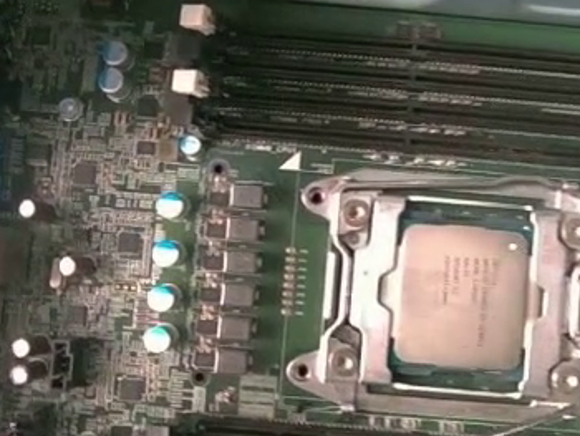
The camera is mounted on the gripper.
How far off is pixel column 471, row 231 from whoever took this picture?
[a] 20 centimetres [b] 5 centimetres [c] 8 centimetres [d] 13 centimetres
[a] 20 centimetres
How much distance separates the camera from pixel column 161, row 330?
[a] 5 centimetres [b] 21 centimetres [c] 10 centimetres
[b] 21 centimetres
What distance separates the retention lever located at column 488, row 435 from the camera?
[a] 20 centimetres [b] 14 centimetres
[a] 20 centimetres
Distance of the cpu located at column 463, row 294 relative to pixel column 287, row 75?
[a] 18 centimetres [b] 9 centimetres
[b] 9 centimetres
What's the distance from my viewpoint to pixel column 181, row 218?
[a] 10 centimetres [b] 21 centimetres [c] 46 centimetres [d] 5 centimetres
[b] 21 centimetres
